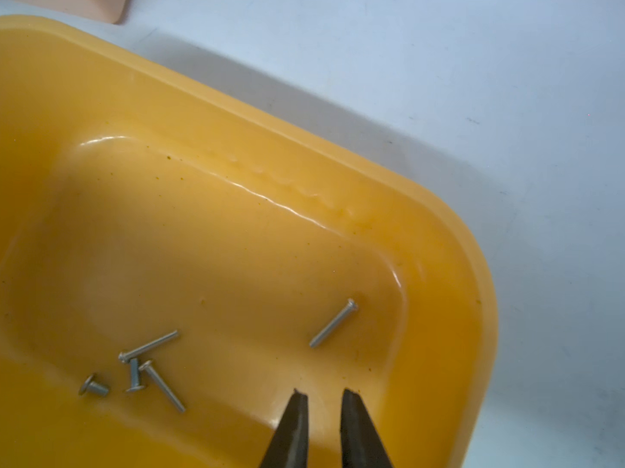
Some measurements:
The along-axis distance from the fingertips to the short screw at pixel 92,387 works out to 1.7 inches.
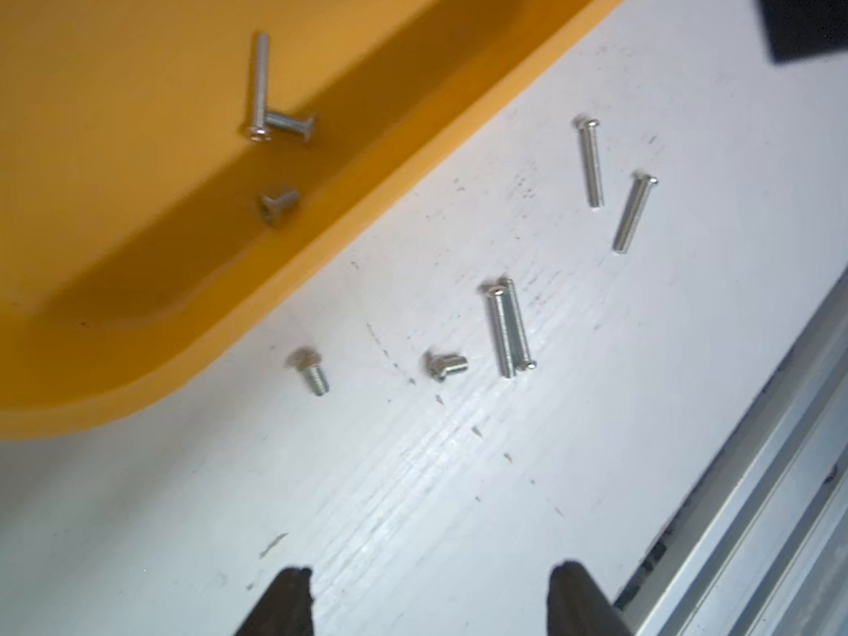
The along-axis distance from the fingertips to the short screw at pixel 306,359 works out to 3.6 inches.
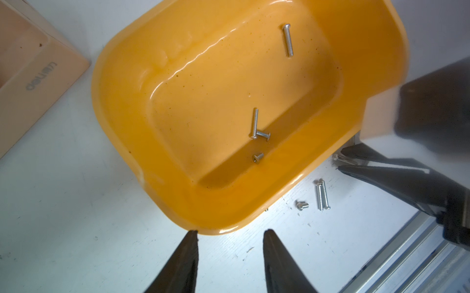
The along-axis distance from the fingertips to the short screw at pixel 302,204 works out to 3.3 inches.
